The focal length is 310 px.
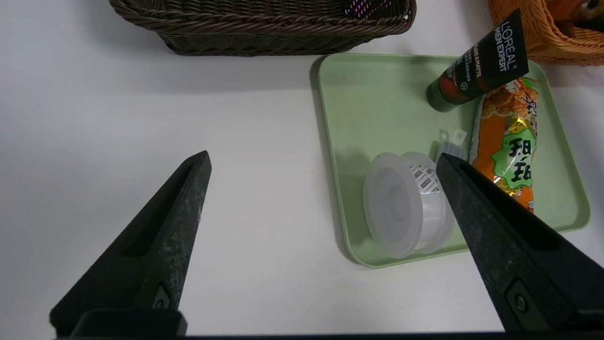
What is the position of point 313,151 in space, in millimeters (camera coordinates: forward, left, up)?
(366, -14, 24)

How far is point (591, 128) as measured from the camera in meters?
0.491

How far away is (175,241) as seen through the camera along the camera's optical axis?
86 millimetres

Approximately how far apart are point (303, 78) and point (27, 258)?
0.339 m

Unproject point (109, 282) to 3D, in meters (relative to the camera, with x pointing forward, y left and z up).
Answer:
(0.066, 0.042, -0.024)

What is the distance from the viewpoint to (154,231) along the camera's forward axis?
3.22 inches

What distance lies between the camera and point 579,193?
1.460 ft

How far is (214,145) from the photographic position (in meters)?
0.339

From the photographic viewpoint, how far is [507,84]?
1.262 feet

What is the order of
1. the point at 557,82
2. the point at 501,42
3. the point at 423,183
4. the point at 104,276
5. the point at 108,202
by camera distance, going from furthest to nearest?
the point at 557,82 → the point at 501,42 → the point at 108,202 → the point at 423,183 → the point at 104,276

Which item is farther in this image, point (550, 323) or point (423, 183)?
point (423, 183)

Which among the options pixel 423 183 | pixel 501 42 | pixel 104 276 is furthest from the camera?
pixel 501 42

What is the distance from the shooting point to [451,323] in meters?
0.351

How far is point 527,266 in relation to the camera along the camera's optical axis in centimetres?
7.4

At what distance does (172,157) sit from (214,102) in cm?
8.0

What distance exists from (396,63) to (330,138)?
0.531ft

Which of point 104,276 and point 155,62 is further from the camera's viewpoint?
point 155,62

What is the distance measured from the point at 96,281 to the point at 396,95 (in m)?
0.409

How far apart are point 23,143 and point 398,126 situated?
416 millimetres

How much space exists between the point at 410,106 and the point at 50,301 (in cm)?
44.9

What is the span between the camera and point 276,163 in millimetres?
351

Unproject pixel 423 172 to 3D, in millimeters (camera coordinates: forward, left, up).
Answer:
(281, -113, -1)

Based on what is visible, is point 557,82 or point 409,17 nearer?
point 409,17
